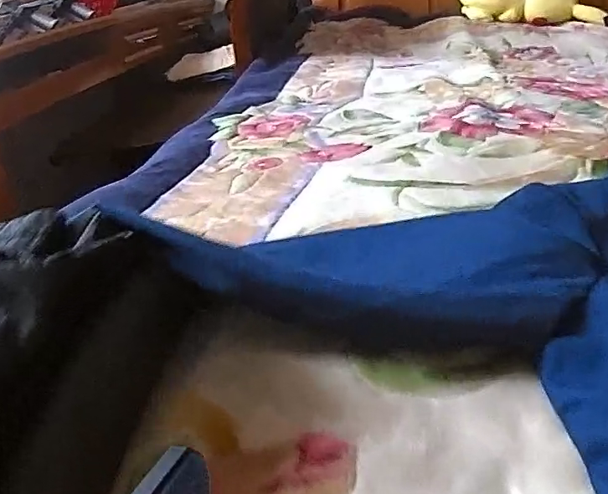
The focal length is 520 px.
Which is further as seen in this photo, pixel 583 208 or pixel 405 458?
pixel 583 208

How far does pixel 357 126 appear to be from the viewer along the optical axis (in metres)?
0.751

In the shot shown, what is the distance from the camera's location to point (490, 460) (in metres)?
0.214

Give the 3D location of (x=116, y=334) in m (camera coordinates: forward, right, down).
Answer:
(0.268, -0.104, 0.044)

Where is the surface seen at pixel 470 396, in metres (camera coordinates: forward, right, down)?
(0.253, 0.086, 0.079)

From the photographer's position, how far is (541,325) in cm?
25.2

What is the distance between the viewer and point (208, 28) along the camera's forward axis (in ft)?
5.790

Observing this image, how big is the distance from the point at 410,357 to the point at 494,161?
34.0cm

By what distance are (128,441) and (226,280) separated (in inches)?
4.19

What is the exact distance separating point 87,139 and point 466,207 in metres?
1.189

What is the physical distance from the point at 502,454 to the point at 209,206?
40.0 centimetres

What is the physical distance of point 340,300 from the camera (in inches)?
10.91

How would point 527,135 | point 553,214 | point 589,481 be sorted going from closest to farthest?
point 589,481
point 553,214
point 527,135

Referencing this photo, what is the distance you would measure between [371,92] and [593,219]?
63.7 cm

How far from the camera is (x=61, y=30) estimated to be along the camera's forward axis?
3.809 ft

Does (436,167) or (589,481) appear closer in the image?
(589,481)

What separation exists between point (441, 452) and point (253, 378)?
119 millimetres

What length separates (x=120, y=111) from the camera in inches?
58.42

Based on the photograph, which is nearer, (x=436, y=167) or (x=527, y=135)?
(x=436, y=167)

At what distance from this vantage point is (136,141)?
1.227 metres

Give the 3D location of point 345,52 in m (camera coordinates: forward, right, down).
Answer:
(1.279, 0.088, -0.507)

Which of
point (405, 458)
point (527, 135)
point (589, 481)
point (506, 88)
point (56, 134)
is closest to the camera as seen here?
point (589, 481)

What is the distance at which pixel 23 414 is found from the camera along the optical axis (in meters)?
0.201
